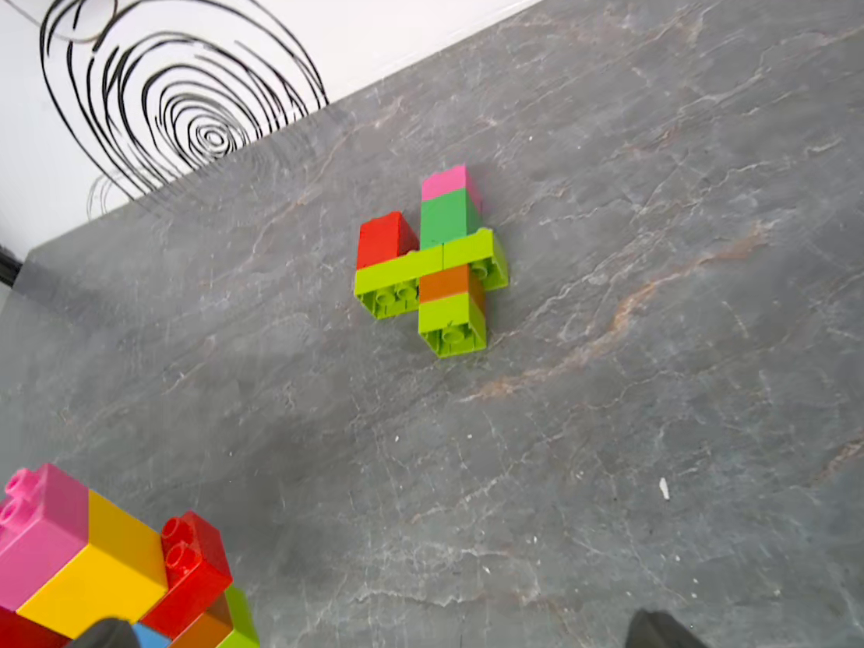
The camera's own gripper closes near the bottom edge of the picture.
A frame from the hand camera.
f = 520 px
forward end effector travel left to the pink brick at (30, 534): 2.5 inches
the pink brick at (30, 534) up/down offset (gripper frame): down 1.6 inches
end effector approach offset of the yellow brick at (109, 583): 2.7 inches
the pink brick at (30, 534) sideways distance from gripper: left 4.6 inches
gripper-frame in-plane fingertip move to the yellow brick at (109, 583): left 3.9 inches, down 2.7 inches
